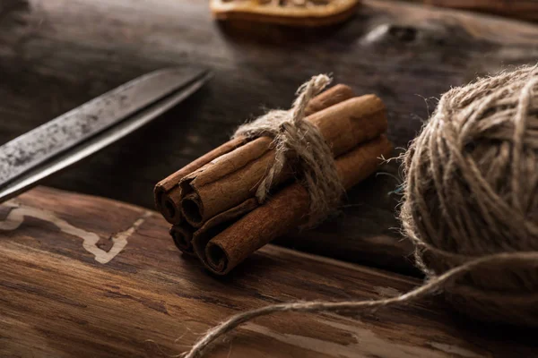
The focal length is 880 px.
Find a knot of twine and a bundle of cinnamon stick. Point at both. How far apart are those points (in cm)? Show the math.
Knot of twine: at (299, 148), depth ≈ 26.5 cm
Bundle of cinnamon stick: at (244, 166), depth ≈ 26.3 cm
Gap in the image plane ≈ 1.7 cm
Depth gap = 26.5 - 26.3 = 0.2 cm
Straight-line distance = sqrt(gap in the image plane^2 + depth gap^2) = sqrt(1.7^2 + 0.2^2) = 1.7 cm
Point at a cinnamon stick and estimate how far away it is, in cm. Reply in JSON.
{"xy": [260, 157], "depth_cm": 26.7}
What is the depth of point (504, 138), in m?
0.22
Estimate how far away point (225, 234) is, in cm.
25.3
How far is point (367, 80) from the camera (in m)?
0.34
